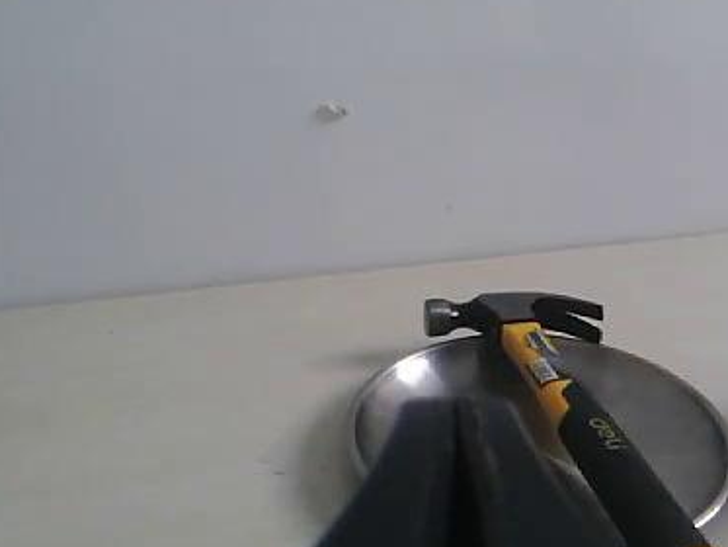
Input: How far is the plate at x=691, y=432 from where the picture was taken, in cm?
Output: 50 cm
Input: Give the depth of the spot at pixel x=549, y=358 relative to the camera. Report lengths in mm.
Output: 532 mm
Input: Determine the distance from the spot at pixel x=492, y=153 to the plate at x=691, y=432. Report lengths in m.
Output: 0.29 m
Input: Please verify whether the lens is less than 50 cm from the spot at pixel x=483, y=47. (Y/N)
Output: N
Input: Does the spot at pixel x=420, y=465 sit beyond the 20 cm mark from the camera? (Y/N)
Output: N
